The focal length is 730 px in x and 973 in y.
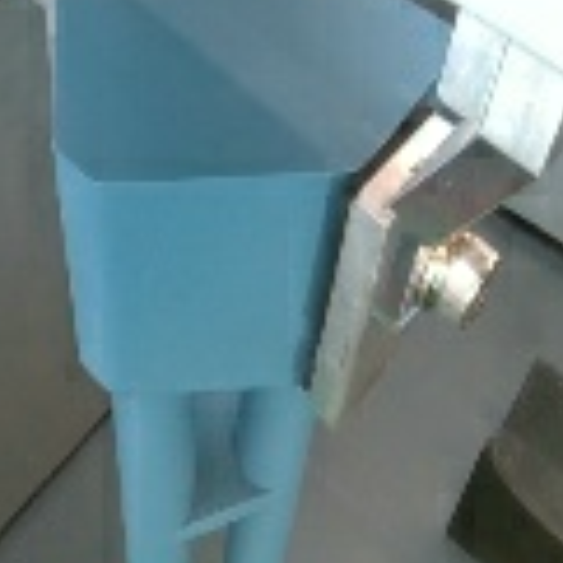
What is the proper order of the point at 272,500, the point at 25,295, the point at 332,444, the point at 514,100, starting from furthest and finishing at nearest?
the point at 332,444 → the point at 25,295 → the point at 272,500 → the point at 514,100

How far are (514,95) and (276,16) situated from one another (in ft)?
0.169

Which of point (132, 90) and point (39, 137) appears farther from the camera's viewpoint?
point (39, 137)

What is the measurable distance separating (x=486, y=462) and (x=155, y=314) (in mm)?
334

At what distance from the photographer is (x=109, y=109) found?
0.122 metres

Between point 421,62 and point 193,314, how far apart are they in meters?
0.051

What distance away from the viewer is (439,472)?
0.499 meters

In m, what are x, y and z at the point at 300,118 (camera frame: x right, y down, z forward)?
(0.003, -0.020, 0.125)

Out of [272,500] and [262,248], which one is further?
[272,500]

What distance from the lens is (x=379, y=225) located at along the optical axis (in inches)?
4.53

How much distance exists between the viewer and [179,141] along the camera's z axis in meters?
0.119

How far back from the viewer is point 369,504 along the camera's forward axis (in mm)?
480

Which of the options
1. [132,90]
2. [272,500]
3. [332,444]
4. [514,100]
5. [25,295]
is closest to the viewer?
[514,100]

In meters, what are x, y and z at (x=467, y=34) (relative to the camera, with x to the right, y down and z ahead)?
(0.025, -0.025, 0.108)

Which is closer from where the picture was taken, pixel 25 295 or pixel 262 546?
pixel 262 546

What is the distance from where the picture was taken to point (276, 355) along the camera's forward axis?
0.463ft

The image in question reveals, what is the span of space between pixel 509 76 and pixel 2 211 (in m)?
0.399

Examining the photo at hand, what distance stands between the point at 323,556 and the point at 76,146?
37.3cm

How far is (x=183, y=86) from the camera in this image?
0.127 metres

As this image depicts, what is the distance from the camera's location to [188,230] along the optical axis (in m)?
0.120

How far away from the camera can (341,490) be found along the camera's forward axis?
0.483m

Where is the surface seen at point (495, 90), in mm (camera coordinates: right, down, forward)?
(28, -19, 106)

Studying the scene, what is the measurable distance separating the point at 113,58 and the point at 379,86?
0.151 ft
